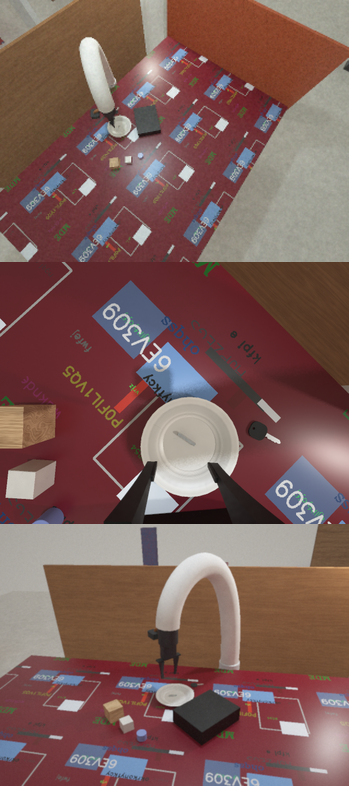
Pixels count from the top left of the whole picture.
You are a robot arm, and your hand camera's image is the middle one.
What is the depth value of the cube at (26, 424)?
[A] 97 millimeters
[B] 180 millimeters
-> B
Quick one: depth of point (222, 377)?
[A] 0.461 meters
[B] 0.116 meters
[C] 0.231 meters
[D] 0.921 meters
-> C
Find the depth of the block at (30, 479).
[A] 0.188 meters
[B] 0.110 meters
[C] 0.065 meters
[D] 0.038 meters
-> A
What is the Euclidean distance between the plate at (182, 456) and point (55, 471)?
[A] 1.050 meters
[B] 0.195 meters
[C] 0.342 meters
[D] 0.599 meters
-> B
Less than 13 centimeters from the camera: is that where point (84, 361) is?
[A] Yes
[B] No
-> B
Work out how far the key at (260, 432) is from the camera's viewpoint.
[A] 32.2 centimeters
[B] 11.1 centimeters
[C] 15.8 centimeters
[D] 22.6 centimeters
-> D
